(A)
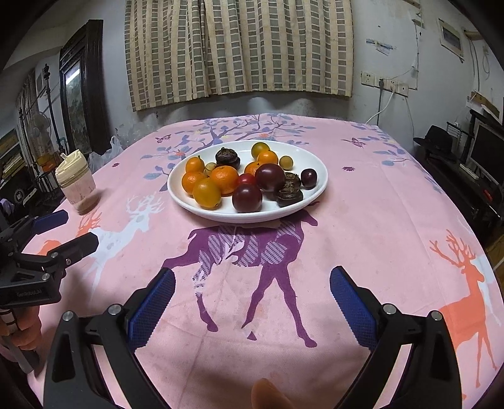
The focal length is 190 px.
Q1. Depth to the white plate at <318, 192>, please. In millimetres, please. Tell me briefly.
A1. It's roughly 236 millimetres from the lens.

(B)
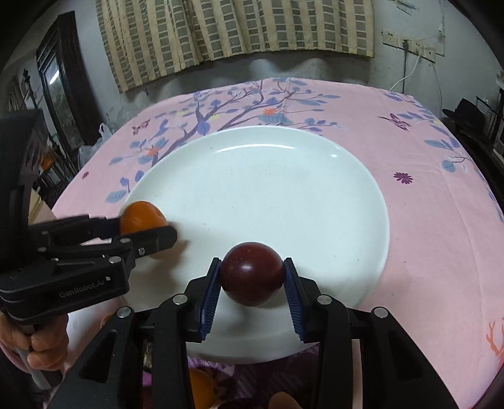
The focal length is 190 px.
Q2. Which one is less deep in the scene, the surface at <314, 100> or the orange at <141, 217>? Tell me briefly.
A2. It's the orange at <141, 217>.

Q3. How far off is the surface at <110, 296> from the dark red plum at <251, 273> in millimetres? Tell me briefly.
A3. That's roughly 75 millimetres.

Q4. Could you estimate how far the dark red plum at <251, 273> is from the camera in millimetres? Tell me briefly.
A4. That's 98 millimetres.

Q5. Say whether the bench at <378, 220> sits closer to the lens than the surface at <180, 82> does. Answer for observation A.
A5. yes

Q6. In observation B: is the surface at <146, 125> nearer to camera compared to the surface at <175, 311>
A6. no

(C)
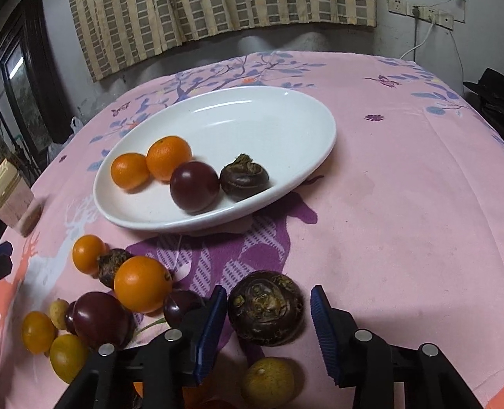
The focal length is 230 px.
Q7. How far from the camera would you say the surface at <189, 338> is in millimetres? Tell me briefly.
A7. It's 73 millimetres away.

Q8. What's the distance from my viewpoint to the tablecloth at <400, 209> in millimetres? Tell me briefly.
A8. The camera is 150 millimetres from the tablecloth at <400, 209>.

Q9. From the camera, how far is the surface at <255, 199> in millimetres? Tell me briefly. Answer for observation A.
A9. The surface at <255, 199> sits about 234 millimetres away.

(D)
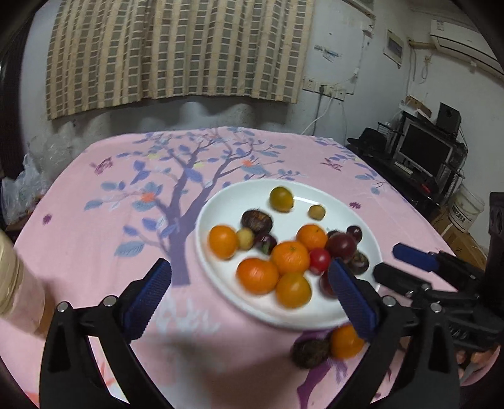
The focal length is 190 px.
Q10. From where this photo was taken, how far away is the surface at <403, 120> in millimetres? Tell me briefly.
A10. The surface at <403, 120> sits about 1060 millimetres away.

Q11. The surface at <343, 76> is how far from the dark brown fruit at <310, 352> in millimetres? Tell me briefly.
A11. Just about 1396 millimetres.

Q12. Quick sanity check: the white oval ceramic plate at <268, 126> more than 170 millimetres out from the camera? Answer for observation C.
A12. yes

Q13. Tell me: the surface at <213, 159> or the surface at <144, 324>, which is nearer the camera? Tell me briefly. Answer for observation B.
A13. It's the surface at <144, 324>.

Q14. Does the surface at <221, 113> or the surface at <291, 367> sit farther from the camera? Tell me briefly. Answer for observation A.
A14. I think the surface at <221, 113>.

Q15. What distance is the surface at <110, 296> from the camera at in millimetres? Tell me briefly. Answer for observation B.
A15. It's 70 millimetres away.

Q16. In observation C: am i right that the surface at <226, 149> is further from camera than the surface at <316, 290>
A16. yes

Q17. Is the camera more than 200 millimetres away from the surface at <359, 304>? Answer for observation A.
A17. no

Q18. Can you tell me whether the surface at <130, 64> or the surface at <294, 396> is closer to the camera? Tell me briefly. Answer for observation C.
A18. The surface at <294, 396> is in front.

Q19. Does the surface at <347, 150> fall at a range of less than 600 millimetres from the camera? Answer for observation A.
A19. yes

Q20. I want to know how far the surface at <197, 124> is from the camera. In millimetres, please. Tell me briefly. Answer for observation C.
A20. Depth: 300 millimetres.

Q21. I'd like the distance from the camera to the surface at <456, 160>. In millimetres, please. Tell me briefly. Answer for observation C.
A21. That's 170 millimetres.

